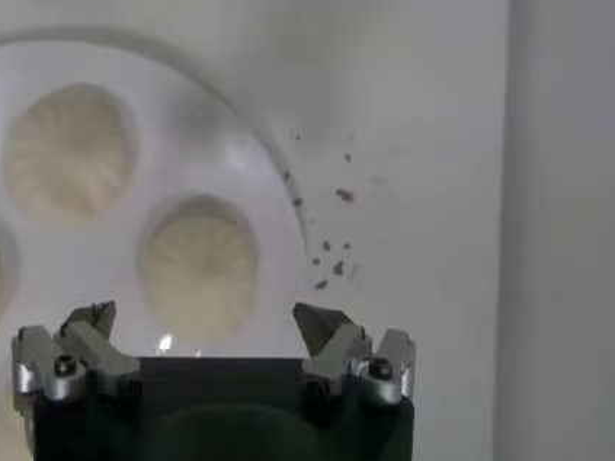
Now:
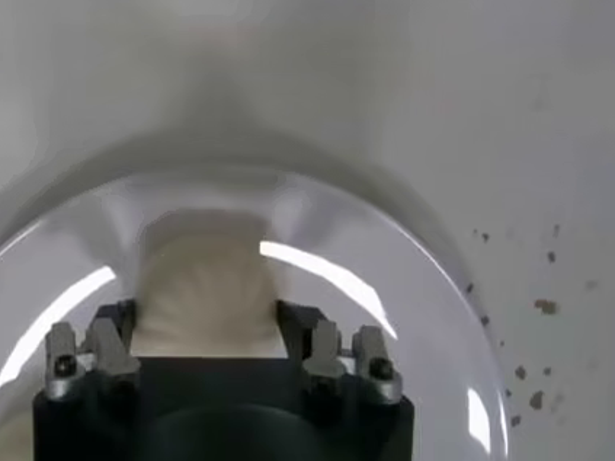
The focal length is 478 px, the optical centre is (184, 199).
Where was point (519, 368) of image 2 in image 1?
[325, 242]
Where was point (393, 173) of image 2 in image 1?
[227, 81]
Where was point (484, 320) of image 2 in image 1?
[297, 202]
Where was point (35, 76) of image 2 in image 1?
out of view
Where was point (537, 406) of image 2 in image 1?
[339, 273]
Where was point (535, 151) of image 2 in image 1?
[335, 77]
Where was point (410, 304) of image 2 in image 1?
[236, 175]
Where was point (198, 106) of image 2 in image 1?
[76, 13]
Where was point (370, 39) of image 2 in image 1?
out of view
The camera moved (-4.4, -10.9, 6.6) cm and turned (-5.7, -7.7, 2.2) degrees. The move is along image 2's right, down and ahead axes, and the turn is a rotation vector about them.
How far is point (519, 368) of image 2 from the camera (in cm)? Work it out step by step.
Same point in image 1: (325, 242)
Lens distortion: small
With the camera's turn undone = (325, 242) rotated by (5.7, 7.7, -2.2) degrees = (398, 188)
Shift in y = 188 - 368 = -180 px
Pixels from centre = 188 - 199 = -11 px
Depth = (focal length × move down - pixels from centre × move ahead) / shift = (478 × (-10.9) - (-11) × 6.6) / (-180) = (-5210.2 - (-72.6)) / (-180) = -5137.6 / (-180) = 28.5 cm
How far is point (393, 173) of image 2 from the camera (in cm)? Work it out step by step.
Same point in image 1: (227, 81)
Lens distortion: small
With the camera's turn undone = (227, 81) rotated by (5.7, 7.7, -2.2) degrees = (290, 23)
Shift in y = 23 - 173 = -150 px
Pixels from centre = 23 - 199 = -176 px
Depth = (focal length × move down - pixels from centre × move ahead) / shift = (478 × (-10.9) - (-176) × 6.6) / (-150) = (-5210.2 - (-1161.6)) / (-150) = -4048.6 / (-150) = 27.0 cm
